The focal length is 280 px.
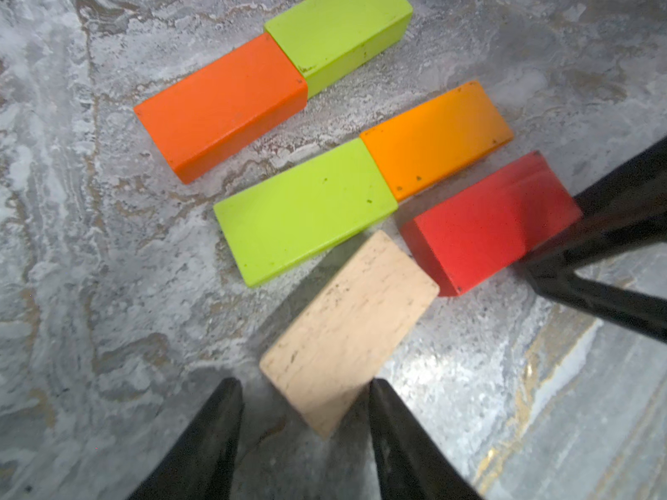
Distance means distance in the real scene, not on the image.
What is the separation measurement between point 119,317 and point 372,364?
8.2 centimetres

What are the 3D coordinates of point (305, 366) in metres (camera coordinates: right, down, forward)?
(-0.009, 0.031, 0.082)

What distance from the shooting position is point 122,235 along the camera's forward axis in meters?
0.090

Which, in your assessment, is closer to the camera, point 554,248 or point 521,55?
point 554,248

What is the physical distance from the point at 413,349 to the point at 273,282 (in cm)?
5.2

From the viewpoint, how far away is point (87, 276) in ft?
0.285

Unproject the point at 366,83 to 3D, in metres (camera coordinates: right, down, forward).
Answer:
(0.013, -0.063, 0.112)

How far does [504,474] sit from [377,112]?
0.125m

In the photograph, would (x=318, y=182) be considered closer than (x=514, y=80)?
Yes

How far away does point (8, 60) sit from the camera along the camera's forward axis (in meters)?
0.092

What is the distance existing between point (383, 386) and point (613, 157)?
0.129 metres

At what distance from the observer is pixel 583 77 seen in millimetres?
130

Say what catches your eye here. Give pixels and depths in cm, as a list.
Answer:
- lime green block (302,207): 9.0 cm
- red block (489,221): 9.6 cm
- plain wood block (349,330): 8.6 cm
- orange block (223,106): 9.1 cm
- amber block (437,137): 10.2 cm

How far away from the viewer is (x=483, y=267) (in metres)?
0.093

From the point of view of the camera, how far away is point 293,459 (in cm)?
8.9

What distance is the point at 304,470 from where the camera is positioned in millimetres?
89

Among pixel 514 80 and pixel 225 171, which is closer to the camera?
pixel 225 171

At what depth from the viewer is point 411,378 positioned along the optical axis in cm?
9.9
